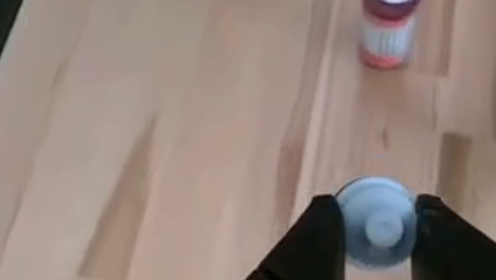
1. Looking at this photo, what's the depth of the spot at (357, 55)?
~38.9cm
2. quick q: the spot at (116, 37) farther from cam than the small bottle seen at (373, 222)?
Yes
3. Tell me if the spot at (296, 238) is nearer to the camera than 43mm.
No
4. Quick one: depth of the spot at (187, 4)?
~42.1cm
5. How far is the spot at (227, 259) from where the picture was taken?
~36.1cm
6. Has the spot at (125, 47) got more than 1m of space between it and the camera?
No
